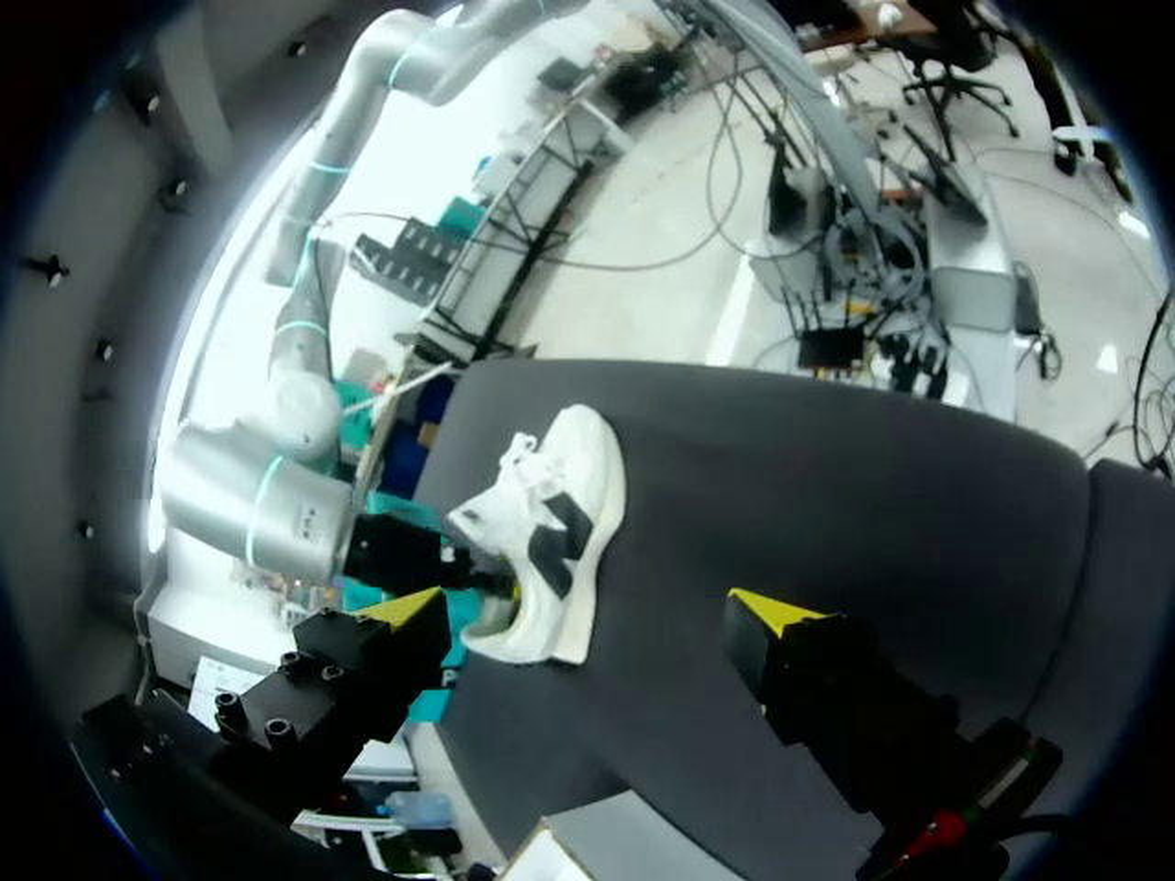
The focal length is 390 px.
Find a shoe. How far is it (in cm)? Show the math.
Pixel: (548, 514)
Edge pixels: (453, 510), (604, 549)
Apparent size = sqrt((604 - 453)^2 + (549 - 510)^2) = 156 px
Physical size: about 15.3 cm
Distance = focal length * physical size / apparent size = 390 * 15.3 / 156 = 38.2 cm
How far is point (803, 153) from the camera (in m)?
1.067
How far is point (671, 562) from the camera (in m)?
0.333
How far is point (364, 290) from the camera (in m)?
2.553
